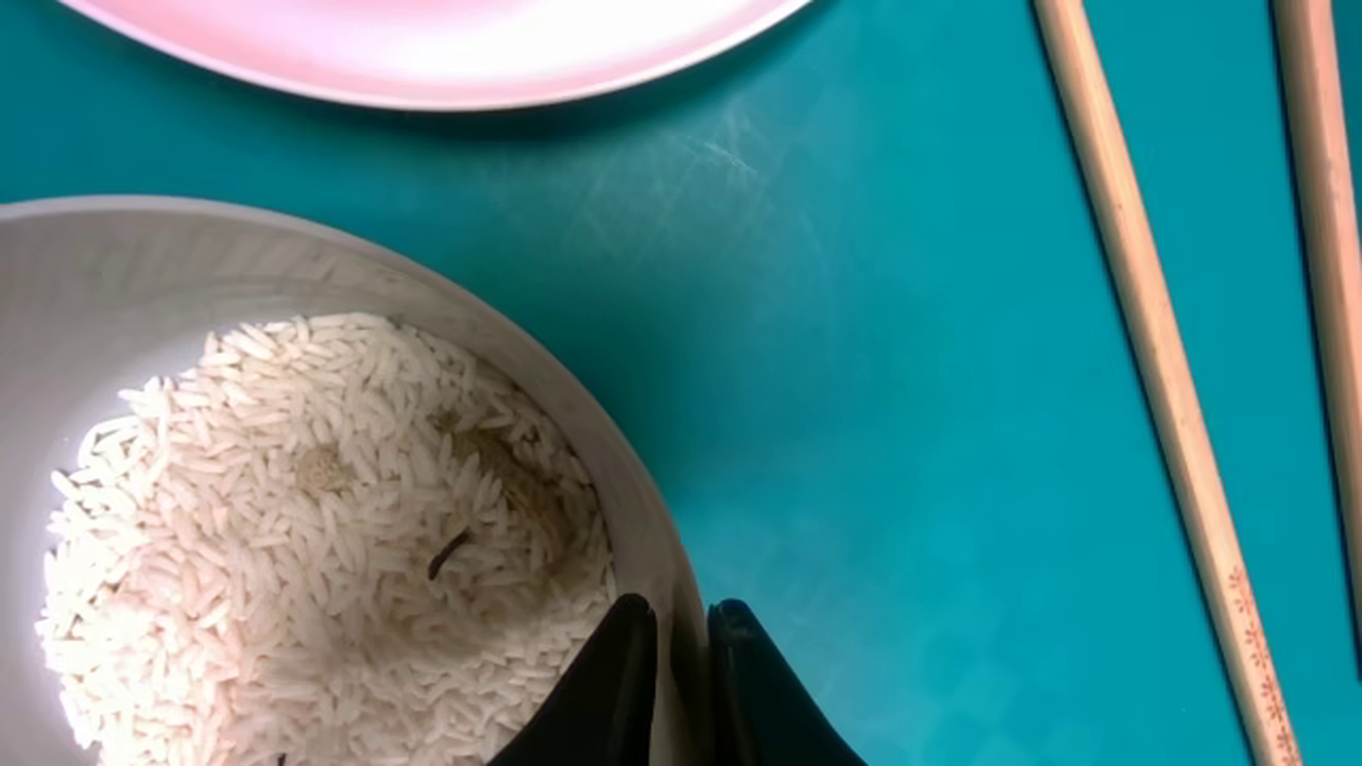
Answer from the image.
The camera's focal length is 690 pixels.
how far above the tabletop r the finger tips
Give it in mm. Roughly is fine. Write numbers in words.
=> thirty-five millimetres
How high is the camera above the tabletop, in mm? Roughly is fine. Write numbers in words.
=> one hundred twenty-six millimetres
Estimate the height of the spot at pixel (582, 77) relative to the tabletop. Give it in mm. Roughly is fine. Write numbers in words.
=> fifteen millimetres
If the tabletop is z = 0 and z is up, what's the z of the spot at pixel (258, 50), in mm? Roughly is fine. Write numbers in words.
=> seventeen millimetres
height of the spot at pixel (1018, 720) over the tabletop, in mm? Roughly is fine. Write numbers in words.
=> zero millimetres
